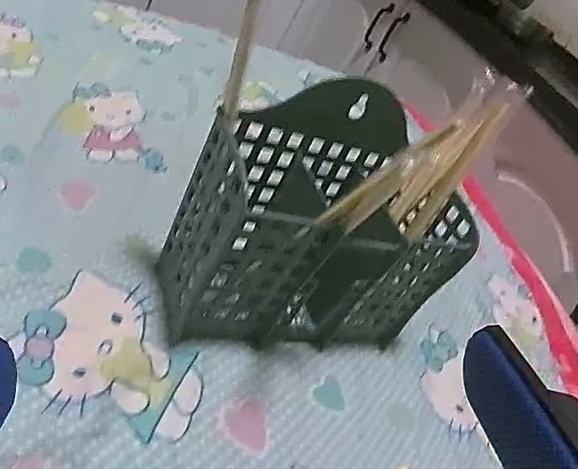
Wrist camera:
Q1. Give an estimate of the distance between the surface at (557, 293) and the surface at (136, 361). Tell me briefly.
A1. Close to 63.3 cm.

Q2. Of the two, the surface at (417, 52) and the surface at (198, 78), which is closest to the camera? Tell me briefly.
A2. The nearer one is the surface at (198, 78).

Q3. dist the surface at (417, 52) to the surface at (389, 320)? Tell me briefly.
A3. 82.4 cm or so.

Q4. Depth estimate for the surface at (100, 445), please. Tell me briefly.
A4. I'd estimate 24.7 cm.

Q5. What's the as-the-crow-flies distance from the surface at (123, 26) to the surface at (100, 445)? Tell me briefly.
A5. Around 51.8 cm, point to point.

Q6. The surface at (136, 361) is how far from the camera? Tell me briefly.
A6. Somewhere near 29.5 cm.

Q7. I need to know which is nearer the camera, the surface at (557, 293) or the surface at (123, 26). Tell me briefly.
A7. Going with the surface at (123, 26).

